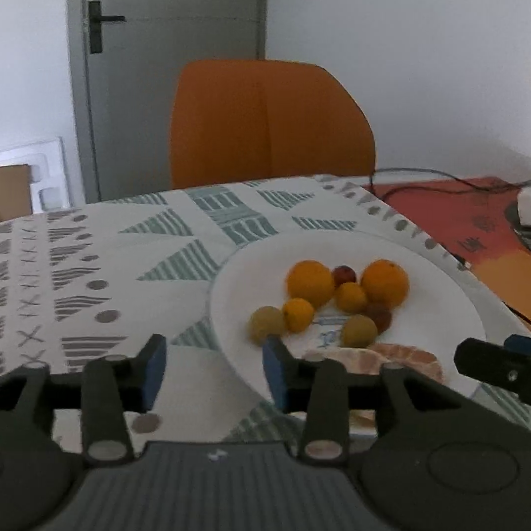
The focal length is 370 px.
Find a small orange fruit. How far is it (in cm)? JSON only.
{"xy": [309, 281], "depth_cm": 27.2}
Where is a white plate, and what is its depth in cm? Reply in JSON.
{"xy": [435, 317], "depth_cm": 25.4}
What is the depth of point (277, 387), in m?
0.10
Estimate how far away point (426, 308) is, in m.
0.27
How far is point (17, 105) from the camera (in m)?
1.30
